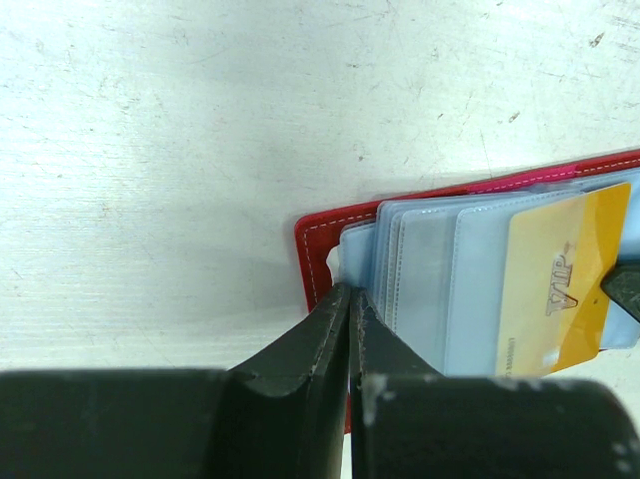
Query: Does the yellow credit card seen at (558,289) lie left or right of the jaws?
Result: Right, I think.
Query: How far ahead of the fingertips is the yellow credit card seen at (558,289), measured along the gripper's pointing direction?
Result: Roughly 1.4 cm ahead of the tips.
